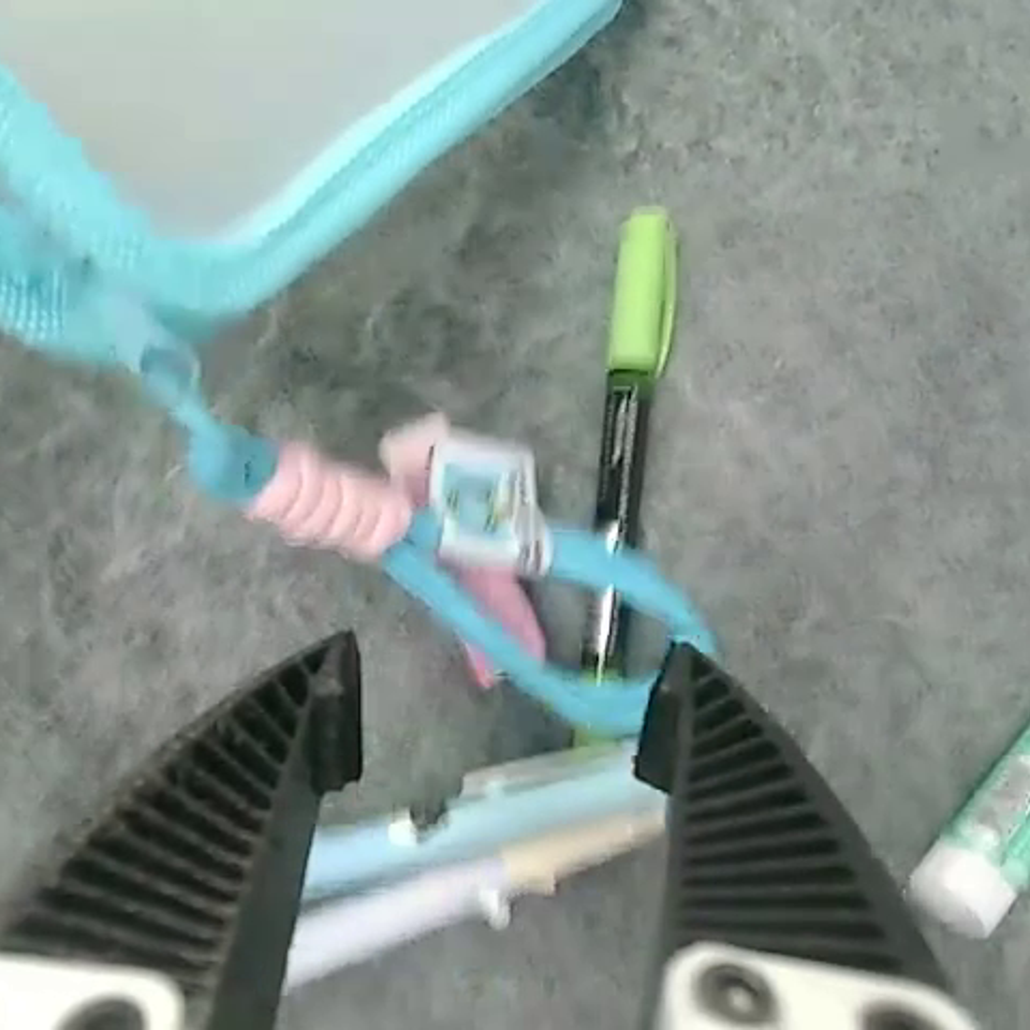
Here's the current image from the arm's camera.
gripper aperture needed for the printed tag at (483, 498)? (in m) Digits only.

0.024

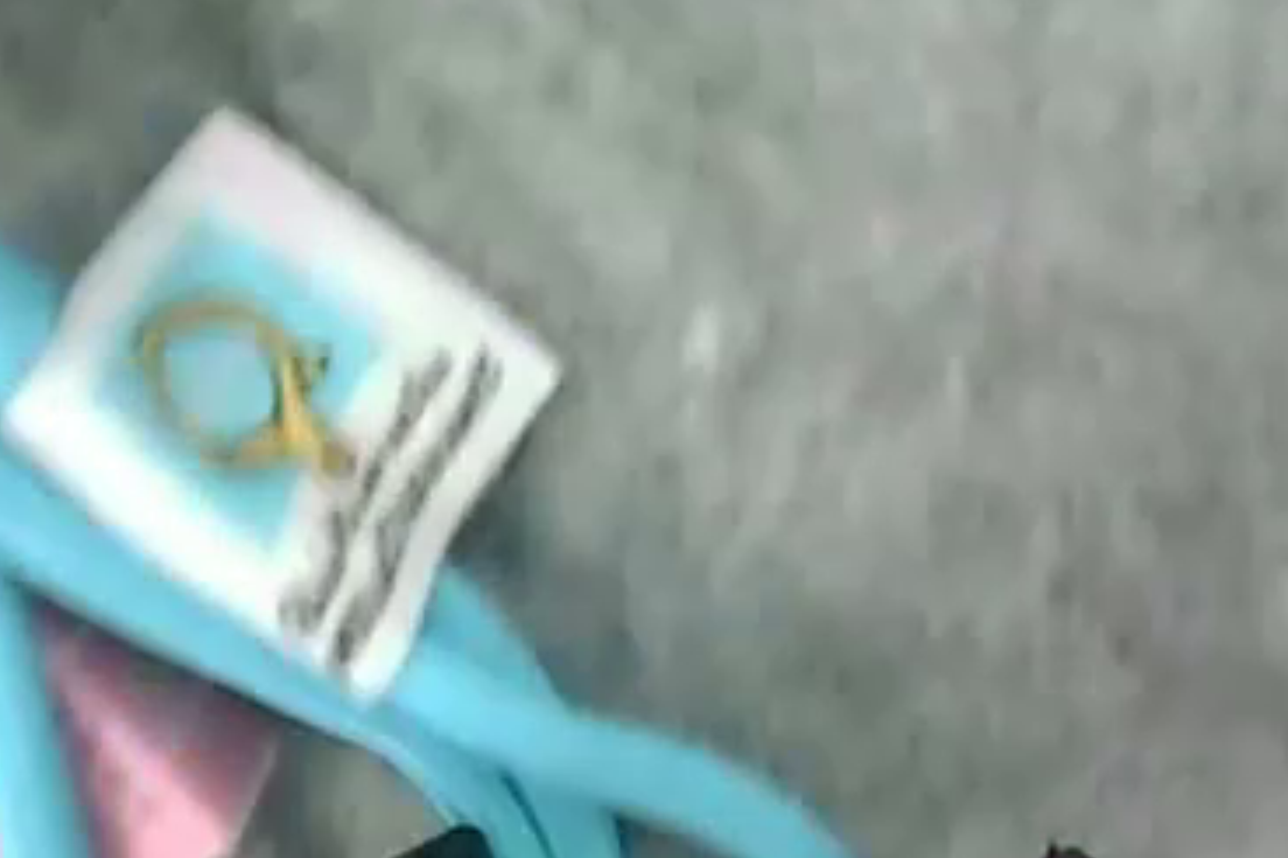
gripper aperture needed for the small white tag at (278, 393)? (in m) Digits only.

0.030

